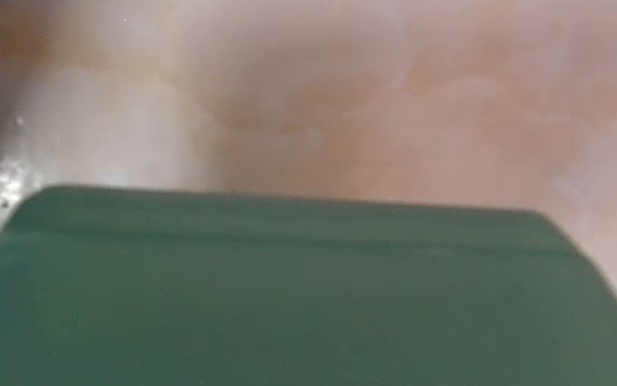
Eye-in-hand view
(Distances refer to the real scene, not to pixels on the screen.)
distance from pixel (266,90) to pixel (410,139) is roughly 3.0 cm
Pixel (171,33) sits 8.1 cm from the camera.
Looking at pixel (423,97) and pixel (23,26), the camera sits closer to pixel (23,26).
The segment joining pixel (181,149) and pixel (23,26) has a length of 3.0 cm.
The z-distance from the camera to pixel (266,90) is 9.0 cm.
